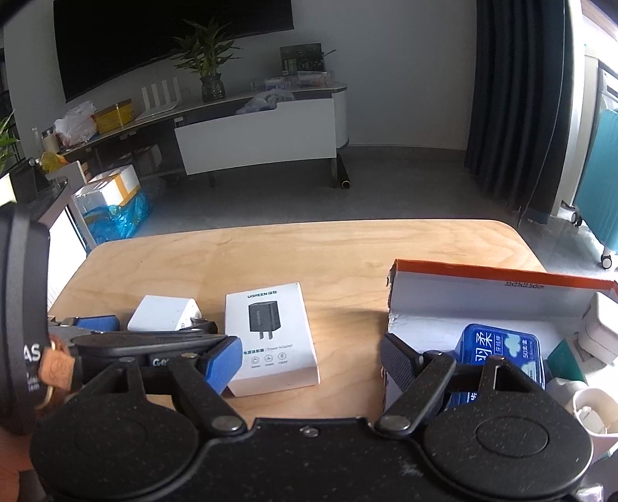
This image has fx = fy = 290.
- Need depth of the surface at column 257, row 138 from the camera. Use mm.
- About 950 mm from the camera.
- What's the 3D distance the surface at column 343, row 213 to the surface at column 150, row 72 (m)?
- Roughly 1.227 m in a straight line.
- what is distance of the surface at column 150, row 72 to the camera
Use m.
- Roughly 1.034 m from the viewpoint.
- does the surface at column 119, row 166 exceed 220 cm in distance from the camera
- No
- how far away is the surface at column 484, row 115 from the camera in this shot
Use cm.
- Close to 100.7 cm.
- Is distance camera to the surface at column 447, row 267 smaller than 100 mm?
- No
